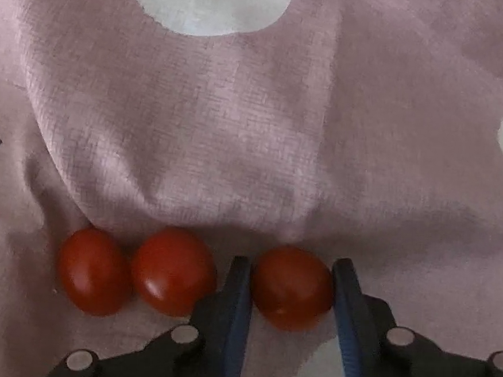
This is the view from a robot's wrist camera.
If someone said the red tomato located at [173, 265] is to the right of the red round fruit located at [290, 283] in this photo, would they be wrong? -> yes
To set a block down between the red round fruit located at [290, 283] and the red tomato located at [173, 265] in the image, which side of the red tomato located at [173, 265] should it go on, right or left? -> right
